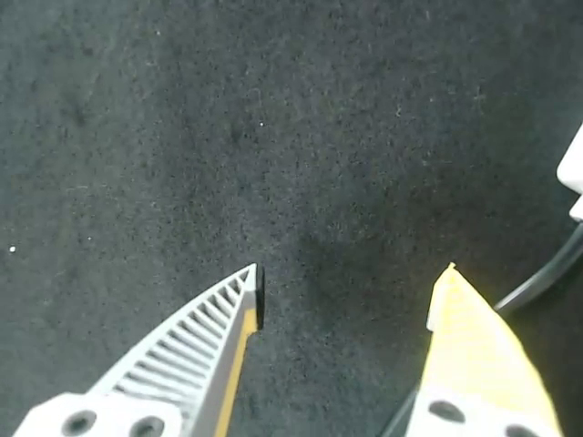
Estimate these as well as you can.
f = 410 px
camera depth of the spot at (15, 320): 20.4 centimeters.
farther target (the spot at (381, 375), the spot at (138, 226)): The spot at (138, 226).
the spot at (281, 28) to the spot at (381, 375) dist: 14.2 centimeters.
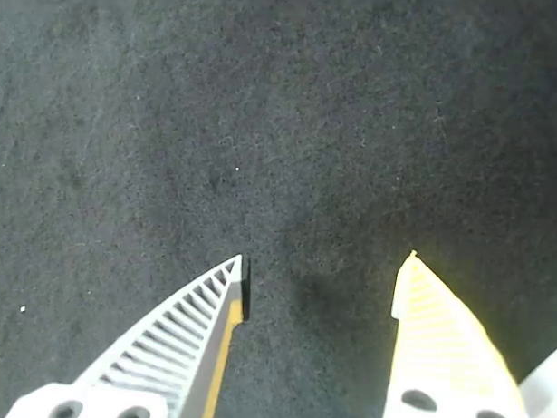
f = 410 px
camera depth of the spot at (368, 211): 12.8 centimeters.
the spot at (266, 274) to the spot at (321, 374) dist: 3.5 centimeters.
